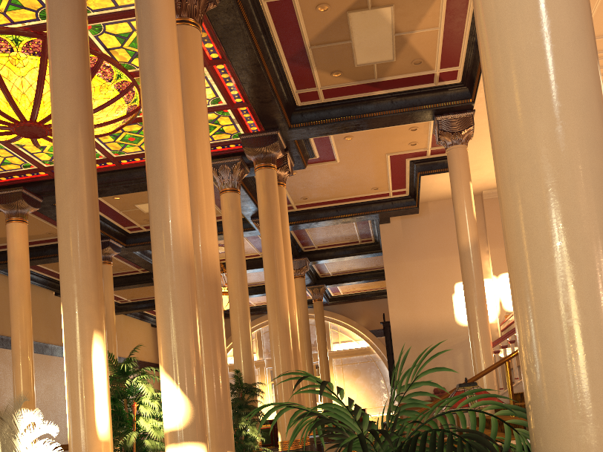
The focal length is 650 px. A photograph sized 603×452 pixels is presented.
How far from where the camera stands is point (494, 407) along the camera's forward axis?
1.90 m

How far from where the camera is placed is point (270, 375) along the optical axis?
27.0m

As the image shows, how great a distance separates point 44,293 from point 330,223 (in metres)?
9.49

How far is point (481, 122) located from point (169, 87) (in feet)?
25.2

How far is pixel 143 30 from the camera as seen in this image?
6.25 m

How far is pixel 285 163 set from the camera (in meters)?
11.7

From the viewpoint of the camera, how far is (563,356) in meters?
1.70

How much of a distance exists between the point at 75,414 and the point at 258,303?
70.0ft

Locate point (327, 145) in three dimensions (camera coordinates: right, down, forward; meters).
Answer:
(0.47, -1.46, 12.47)

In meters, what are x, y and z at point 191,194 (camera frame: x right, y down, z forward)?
(-1.08, -0.29, 6.66)

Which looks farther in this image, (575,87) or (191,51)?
(191,51)

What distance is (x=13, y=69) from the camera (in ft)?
28.6

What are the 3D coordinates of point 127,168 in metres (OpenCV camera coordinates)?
(-3.19, -0.99, 12.59)

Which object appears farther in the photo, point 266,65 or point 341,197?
point 341,197

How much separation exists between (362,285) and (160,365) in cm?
2019

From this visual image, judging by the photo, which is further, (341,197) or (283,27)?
(341,197)

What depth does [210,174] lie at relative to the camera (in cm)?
683

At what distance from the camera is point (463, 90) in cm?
1064

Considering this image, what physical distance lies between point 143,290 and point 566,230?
71.1ft

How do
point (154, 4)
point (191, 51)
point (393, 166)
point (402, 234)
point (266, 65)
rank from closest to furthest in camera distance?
1. point (154, 4)
2. point (191, 51)
3. point (266, 65)
4. point (393, 166)
5. point (402, 234)

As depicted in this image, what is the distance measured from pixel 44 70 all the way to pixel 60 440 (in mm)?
13874

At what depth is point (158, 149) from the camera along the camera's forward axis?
19.4 ft

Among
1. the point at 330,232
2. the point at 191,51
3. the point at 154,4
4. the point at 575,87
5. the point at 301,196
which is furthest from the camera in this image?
the point at 330,232
